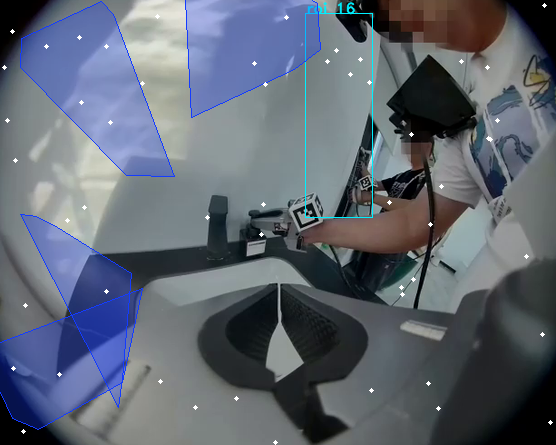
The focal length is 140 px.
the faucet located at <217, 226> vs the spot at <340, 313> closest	the spot at <340, 313>
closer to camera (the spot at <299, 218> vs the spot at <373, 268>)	the spot at <299, 218>
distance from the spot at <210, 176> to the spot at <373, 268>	961 millimetres
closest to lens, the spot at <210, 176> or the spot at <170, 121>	the spot at <170, 121>
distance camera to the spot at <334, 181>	648 millimetres
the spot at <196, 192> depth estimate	332 millimetres
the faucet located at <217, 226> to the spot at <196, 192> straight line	118 millimetres
